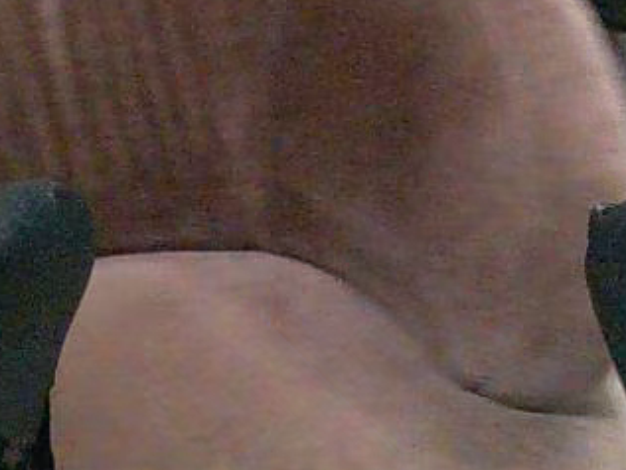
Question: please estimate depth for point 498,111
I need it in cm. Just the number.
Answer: 50.0

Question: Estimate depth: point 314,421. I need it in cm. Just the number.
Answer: 57.8

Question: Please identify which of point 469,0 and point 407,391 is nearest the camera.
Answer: point 469,0

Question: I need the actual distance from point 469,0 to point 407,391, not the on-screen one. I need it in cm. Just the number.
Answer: 28.2

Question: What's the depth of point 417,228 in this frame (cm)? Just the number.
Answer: 56.4

